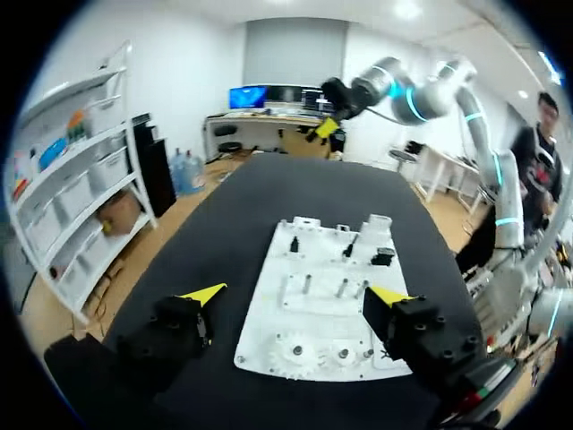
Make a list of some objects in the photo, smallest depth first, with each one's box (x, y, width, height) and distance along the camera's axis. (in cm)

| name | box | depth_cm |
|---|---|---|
| white gear | [269, 333, 52, 47] | 16.7 |
| white plastic board | [235, 215, 176, 167] | 23.2 |
| black plastic part | [371, 248, 25, 18] | 29.6 |
| black plastic part | [290, 236, 9, 17] | 31.2 |
| black stool | [213, 125, 30, 57] | 194.2 |
| white desk | [414, 145, 66, 68] | 214.4 |
| computer monitor | [229, 86, 38, 22] | 255.0 |
| white desk | [202, 112, 120, 49] | 290.3 |

